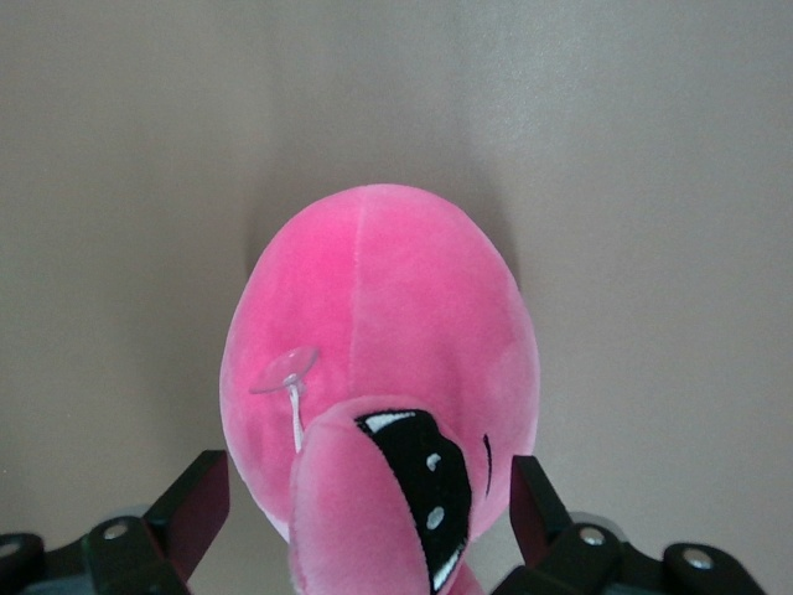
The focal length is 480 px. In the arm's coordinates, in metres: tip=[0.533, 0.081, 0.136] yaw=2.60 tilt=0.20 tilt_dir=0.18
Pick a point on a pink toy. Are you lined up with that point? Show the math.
Pink toy: pixel (381, 335)
Spot straight below the gripper: (415, 359)
Offset right in the image ≈ 0.004 m
Offset up in the image ≈ 0.051 m
Image right, in the arm's axes = (cos(yaw), sin(yaw)) = (cos(2.60), sin(2.60)) = (-0.857, 0.516)
Image up, in the arm's axes = (-sin(yaw), cos(yaw)) = (-0.516, -0.857)
Move = offset right * image right + offset up * image up = 0.004 * (-0.857, 0.516) + 0.051 * (-0.516, -0.857) = (-0.030, -0.042) m
Target = tip + move = (0.533, 0.081) + (-0.030, -0.042) = (0.503, 0.039) m
Length of the move = sqrt((-0.030)^2 + (-0.042)^2) = 0.052 m
Lined up (within 0.02 m)? 0.052 >= 0.02, so no
